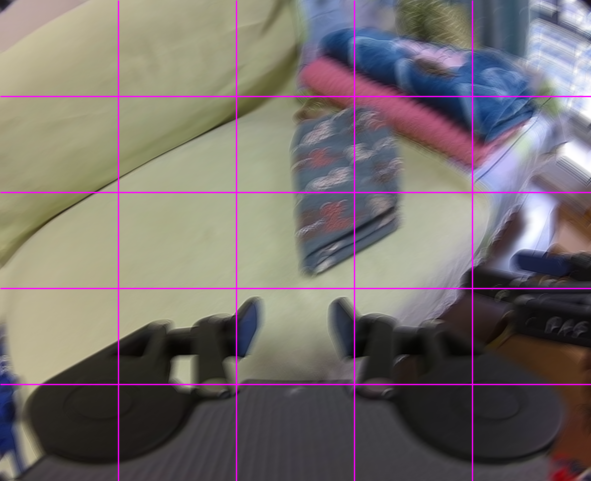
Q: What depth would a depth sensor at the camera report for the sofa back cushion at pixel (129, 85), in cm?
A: 42.5 cm
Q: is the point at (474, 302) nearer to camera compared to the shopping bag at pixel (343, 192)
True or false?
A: False
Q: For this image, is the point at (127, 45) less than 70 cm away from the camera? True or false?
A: True
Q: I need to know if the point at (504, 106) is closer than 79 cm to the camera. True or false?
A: True
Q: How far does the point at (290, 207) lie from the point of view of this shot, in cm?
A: 36.8 cm
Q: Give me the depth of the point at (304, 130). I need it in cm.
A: 45.5 cm
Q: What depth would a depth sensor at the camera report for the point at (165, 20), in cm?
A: 39.0 cm
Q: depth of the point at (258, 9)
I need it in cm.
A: 47.0 cm
